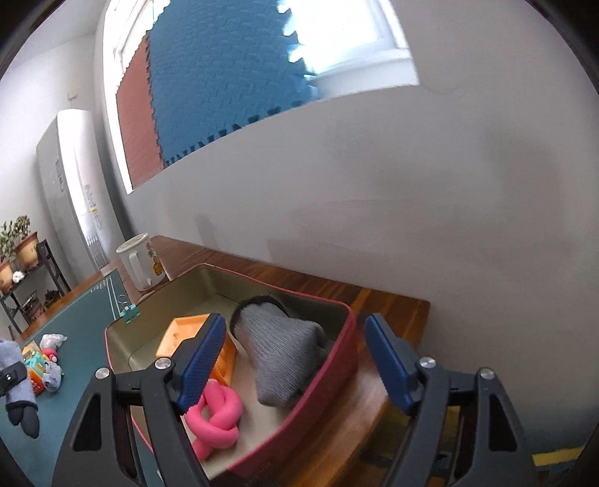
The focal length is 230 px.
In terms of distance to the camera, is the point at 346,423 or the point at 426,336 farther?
the point at 426,336

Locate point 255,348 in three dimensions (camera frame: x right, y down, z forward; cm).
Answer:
(-3.0, 7.4, 16.9)

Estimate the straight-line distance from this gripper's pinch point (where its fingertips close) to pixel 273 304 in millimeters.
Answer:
90

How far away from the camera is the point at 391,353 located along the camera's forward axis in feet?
0.255

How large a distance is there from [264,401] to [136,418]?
0.105 metres

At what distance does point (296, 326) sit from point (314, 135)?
7.65 inches

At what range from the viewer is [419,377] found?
0.214ft

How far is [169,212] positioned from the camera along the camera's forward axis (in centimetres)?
63.9

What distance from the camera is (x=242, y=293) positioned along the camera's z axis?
28.5 centimetres

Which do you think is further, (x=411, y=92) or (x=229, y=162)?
(x=229, y=162)

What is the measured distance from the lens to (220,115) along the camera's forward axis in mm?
351

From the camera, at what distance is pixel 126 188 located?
1015mm

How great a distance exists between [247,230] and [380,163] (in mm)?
265

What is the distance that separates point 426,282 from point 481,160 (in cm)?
14.2

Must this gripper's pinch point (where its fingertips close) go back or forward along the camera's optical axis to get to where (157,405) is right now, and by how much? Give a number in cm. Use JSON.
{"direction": "back", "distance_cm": 8.0}

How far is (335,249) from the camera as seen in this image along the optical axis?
0.289m

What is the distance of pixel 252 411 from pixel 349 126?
0.278m

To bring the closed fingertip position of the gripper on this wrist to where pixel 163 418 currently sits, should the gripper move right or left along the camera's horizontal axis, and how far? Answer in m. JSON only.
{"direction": "left", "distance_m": 0.038}

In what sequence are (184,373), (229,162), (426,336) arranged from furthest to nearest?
1. (229,162)
2. (426,336)
3. (184,373)

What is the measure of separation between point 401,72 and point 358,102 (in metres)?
0.089

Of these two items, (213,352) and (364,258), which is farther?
(364,258)

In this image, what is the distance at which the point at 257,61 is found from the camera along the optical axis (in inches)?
9.79

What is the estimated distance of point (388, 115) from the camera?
0.547 ft

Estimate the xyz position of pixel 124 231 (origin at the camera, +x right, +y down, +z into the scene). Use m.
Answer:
(-1.193, -0.164, 1.290)

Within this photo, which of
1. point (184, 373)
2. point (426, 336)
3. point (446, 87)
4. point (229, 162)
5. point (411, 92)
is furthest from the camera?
point (229, 162)

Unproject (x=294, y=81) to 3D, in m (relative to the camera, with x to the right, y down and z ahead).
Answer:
(0.001, -0.226, 0.236)

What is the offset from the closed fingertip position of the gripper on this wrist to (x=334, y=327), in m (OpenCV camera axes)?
(0.034, 0.027, 0.064)
